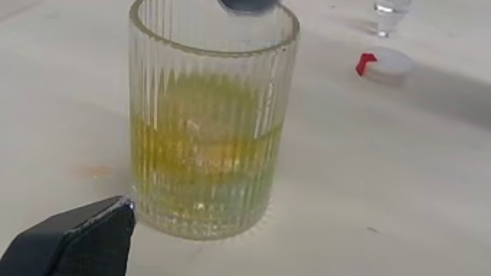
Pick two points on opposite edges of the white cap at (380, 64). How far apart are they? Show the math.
Physical span: about 3.6 cm
Edges: (360, 57), (407, 73)
Span in pixels = sqrt((407 - 360)^2 + (73 - 57)^2) = 50 px
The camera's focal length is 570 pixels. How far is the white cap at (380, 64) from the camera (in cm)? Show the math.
Distance = focal length * physical span / span in pixels = 570 * 3.6 / 50 = 41.0 cm
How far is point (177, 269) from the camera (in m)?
0.246
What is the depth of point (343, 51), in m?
0.434
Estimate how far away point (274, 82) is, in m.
0.228
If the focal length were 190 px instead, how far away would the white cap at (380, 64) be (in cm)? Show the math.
Distance = focal length * physical span / span in pixels = 190 * 3.6 / 50 = 13.7 cm
